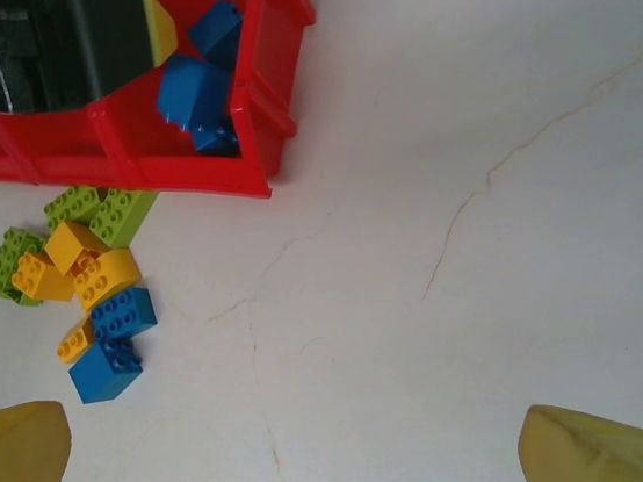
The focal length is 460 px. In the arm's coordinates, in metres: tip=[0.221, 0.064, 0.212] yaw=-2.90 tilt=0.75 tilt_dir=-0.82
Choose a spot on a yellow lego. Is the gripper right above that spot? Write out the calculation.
Yellow lego: pixel (38, 279)
Going straight down, the gripper lands at: (430, 372)
Error right in the picture ≈ -0.308 m
Error up in the picture ≈ 0.067 m
Picture right, in the arm's axes = (cos(yaw), sin(yaw)) = (cos(-2.90), sin(-2.90)) = (-0.971, -0.239)
Picture up, in the arm's axes = (-sin(yaw), cos(yaw)) = (0.239, -0.971)
Move = error right × picture right + error up × picture up = -0.308 × (-0.971, -0.239) + 0.067 × (0.239, -0.971) = (0.315, 0.009) m
New position = tip + move = (0.221, 0.064) + (0.315, 0.009) = (0.536, 0.073) m
Length of the move = √(0.315² + 0.009²) = 0.315 m
Lined up (within 0.02 m)? 0.315 ≥ 0.02, so no
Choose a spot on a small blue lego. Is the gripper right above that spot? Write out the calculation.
Small blue lego: pixel (193, 94)
Going straight down, the gripper lands at: (430, 372)
Error right in the picture ≈ -0.134 m
Error up in the picture ≈ 0.177 m
Picture right, in the arm's axes = (cos(yaw), sin(yaw)) = (cos(-2.90), sin(-2.90)) = (-0.971, -0.239)
Picture up, in the arm's axes = (-sin(yaw), cos(yaw)) = (0.239, -0.971)
Move = error right × picture right + error up × picture up = -0.134 × (-0.971, -0.239) + 0.177 × (0.239, -0.971) = (0.172, -0.140) m
New position = tip + move = (0.221, 0.064) + (0.172, -0.140) = (0.393, -0.076) m
Length of the move = √(0.172² + (-0.140)²) = 0.222 m
Lined up (within 0.02 m)? 0.222 ≥ 0.02, so no
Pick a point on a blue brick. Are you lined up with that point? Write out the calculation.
Blue brick: pixel (108, 367)
Going straight down, the gripper lands at: (430, 372)
Error right in the picture ≈ -0.229 m
Error up in the picture ≈ -0.003 m
Picture right, in the arm's axes = (cos(yaw), sin(yaw)) = (cos(-2.90), sin(-2.90)) = (-0.971, -0.239)
Picture up, in the arm's axes = (-sin(yaw), cos(yaw)) = (0.239, -0.971)
Move = error right × picture right + error up × picture up = -0.229 × (-0.971, -0.239) + (-0.003) × (0.239, -0.971) = (0.222, 0.058) m
New position = tip + move = (0.221, 0.064) + (0.222, 0.058) = (0.443, 0.122) m
Length of the move = √(0.222² + 0.058²) = 0.229 m
Lined up (within 0.02 m)? 0.229 ≥ 0.02, so no
